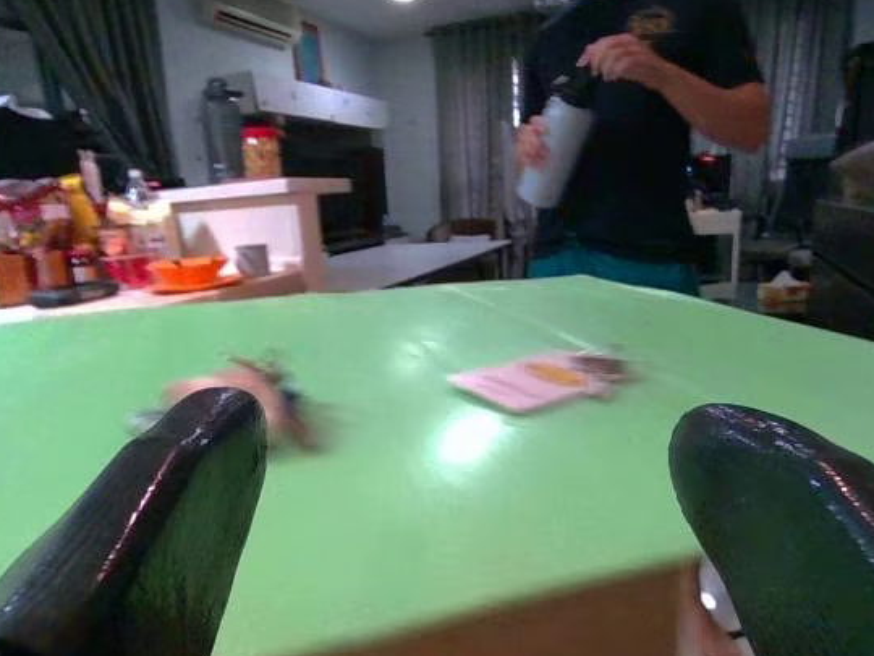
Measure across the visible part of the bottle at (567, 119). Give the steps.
Real size ≈ 23.1 cm
Edge pixels: (531, 205), (588, 71)
Size in pixels = sqrt((588 - 531)^2 + (205 - 71)^2) = 146 px
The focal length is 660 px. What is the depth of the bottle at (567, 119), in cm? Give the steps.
Distance = focal length * real size / size in pixels = 660 * 23.1 / 146 = 104.4 cm
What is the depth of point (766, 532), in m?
0.082
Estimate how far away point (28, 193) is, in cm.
133.6
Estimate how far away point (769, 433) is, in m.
0.085
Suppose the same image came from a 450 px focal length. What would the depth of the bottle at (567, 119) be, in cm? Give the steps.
Distance = focal length * real size / size in pixels = 450 * 23.1 / 146 = 71.2 cm
